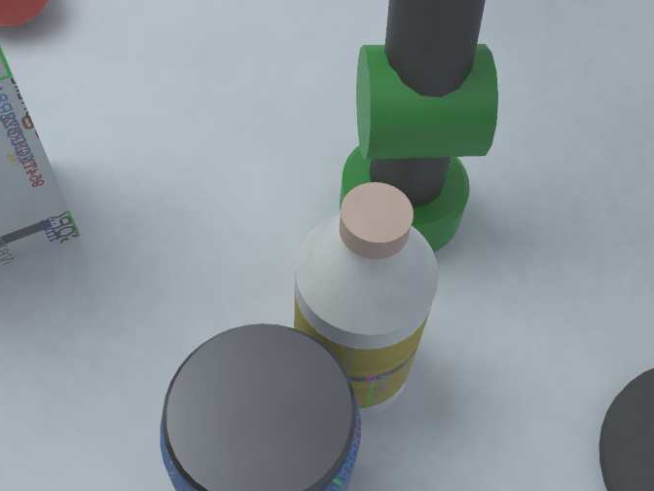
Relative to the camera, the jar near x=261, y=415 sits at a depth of 319 mm.
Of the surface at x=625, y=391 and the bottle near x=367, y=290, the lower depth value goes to the bottle near x=367, y=290.
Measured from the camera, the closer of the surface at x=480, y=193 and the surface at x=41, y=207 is the surface at x=41, y=207.
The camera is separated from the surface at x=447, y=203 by 468 mm.
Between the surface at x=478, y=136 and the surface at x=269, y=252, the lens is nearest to the surface at x=478, y=136.
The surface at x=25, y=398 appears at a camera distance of 430 mm.
